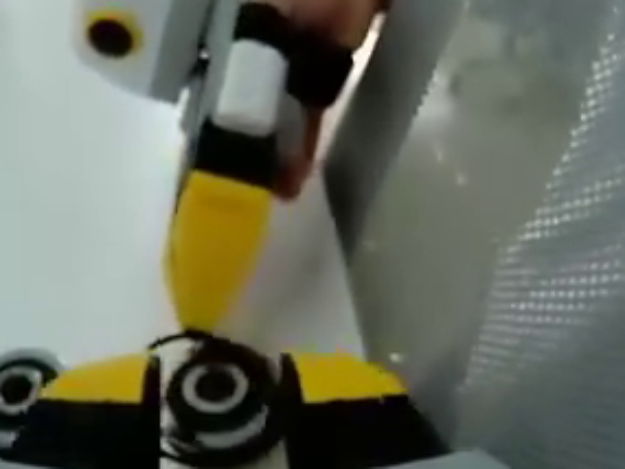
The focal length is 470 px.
Which of the metal wheel at (224, 404) or the spot at (257, 264) is the shorter distance from the camera? Answer in a sentence. -> Of the two, the metal wheel at (224, 404) and the spot at (257, 264), the one nearest the camera is the metal wheel at (224, 404).
Which of the spot at (29, 169) or the spot at (7, 283) is the shorter distance from the camera? Answer in a sentence. -> Of the two, the spot at (29, 169) and the spot at (7, 283), the one nearest the camera is the spot at (7, 283).
Which of the spot at (582, 178) or the spot at (178, 437) is the shorter distance from the camera? Answer in a sentence. -> Of the two, the spot at (582, 178) and the spot at (178, 437), the one nearest the camera is the spot at (178, 437).
